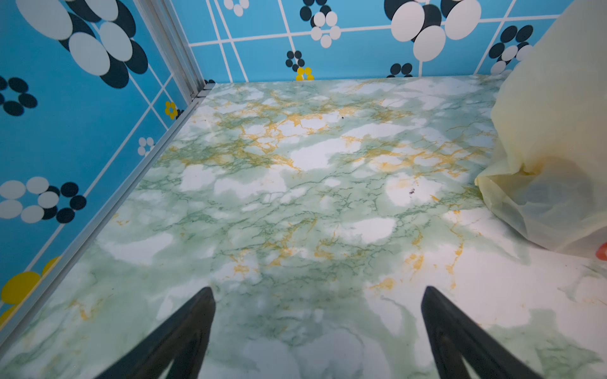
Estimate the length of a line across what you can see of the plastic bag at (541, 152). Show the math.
Physical size ≈ 14.2 cm
Endpoints: (541, 39), (541, 245)
Apparent size = 245 - 39 = 206 px
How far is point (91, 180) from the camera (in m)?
0.28
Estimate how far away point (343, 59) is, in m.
0.42
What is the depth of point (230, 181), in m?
0.25
